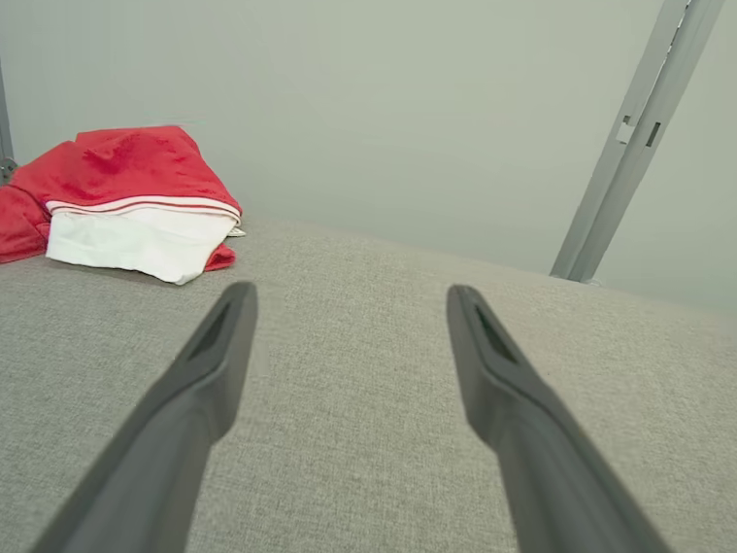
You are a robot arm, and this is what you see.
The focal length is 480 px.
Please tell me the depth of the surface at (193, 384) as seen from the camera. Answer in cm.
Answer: 7.5 centimetres
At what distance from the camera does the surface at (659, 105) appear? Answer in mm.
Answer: 686 millimetres
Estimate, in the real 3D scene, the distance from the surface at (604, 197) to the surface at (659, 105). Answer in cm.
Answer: 14.3 centimetres
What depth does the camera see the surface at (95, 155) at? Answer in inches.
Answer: 15.5 inches
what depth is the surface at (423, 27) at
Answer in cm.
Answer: 65.3 centimetres
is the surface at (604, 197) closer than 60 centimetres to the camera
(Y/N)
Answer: N
